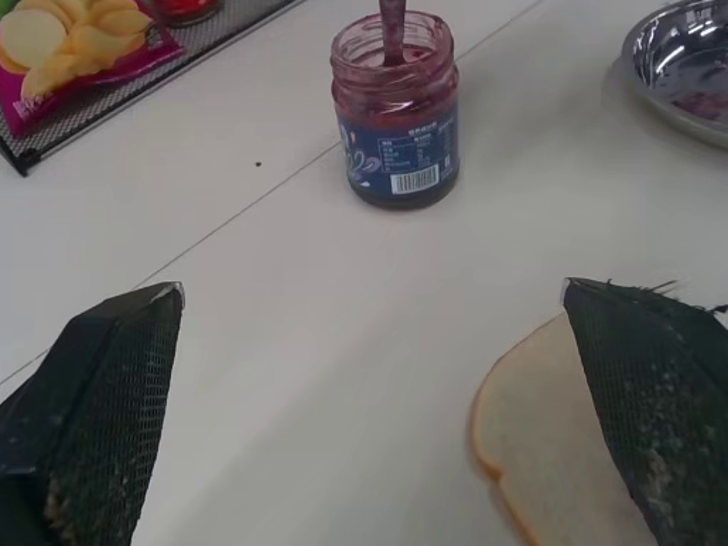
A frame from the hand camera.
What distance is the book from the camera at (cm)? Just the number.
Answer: not visible
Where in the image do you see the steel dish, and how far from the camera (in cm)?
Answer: (714, 62), 31.7cm
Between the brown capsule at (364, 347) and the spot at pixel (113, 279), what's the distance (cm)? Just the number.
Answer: not in view
